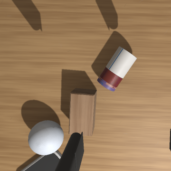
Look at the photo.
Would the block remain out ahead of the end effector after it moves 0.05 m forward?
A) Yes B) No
A)
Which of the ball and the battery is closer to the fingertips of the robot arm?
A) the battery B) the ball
A)
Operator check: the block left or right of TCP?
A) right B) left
B)
